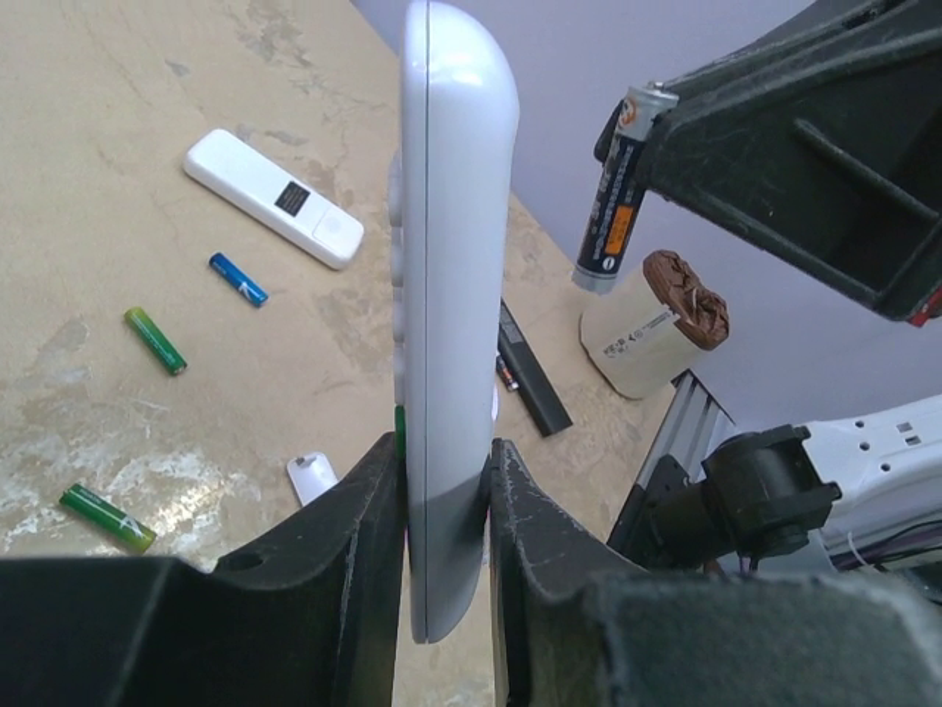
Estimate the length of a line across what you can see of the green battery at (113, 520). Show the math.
Actual span: about 4.4 cm
Edges: (64, 490), (151, 543)
Span in the image = sqrt((151 - 64)^2 + (543 - 490)^2) = 102 px
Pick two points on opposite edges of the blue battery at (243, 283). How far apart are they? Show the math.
Actual span: about 4.4 cm
Edges: (212, 256), (264, 302)
Span in the image = sqrt((264 - 212)^2 + (302 - 256)^2) = 69 px
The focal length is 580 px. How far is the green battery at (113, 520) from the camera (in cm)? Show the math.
Depth = focal length * actual span / span in the image = 580 * 4.4 / 102 = 25.0 cm
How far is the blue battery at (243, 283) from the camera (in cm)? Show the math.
Depth = focal length * actual span / span in the image = 580 * 4.4 / 69 = 37.0 cm
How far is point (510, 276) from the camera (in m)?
0.61
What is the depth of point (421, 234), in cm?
9.1
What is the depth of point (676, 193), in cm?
11.6
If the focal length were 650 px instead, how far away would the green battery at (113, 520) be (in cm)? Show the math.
Depth = focal length * actual span / span in the image = 650 * 4.4 / 102 = 28.0 cm
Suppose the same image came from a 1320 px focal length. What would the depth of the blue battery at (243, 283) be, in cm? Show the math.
Depth = focal length * actual span / span in the image = 1320 * 4.4 / 69 = 84.2 cm
